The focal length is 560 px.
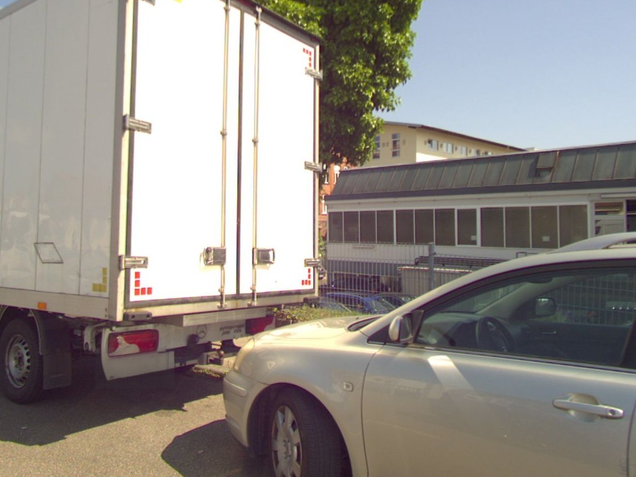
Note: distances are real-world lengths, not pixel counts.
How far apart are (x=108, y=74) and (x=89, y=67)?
223mm

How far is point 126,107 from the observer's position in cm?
346

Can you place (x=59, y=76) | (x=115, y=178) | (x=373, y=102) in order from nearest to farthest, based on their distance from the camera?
(x=115, y=178), (x=59, y=76), (x=373, y=102)

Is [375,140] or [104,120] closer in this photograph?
[104,120]

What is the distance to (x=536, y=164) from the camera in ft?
95.5

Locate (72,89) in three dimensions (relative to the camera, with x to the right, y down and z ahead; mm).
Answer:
(-1747, -1030, 3754)

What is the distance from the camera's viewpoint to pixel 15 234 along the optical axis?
4132 mm

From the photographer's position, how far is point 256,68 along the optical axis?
4.57m

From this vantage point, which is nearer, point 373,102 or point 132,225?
point 132,225

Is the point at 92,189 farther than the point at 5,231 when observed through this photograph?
No

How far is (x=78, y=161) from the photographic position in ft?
12.2

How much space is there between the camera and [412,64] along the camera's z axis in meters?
8.26

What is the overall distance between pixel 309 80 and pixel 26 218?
278cm

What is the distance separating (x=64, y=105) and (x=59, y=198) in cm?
65

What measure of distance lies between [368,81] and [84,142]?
183 inches

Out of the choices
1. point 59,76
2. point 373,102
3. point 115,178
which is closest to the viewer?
point 115,178

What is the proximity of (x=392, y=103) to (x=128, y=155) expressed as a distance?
5426mm

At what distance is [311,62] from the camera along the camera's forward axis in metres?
5.31

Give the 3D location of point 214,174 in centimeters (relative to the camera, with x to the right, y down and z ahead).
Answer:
(-78, -47, 416)

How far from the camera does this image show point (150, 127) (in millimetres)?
3604

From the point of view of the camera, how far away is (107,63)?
140 inches

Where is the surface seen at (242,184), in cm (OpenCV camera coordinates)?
(-60, -42, 440)

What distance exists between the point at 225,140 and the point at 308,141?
3.77 feet
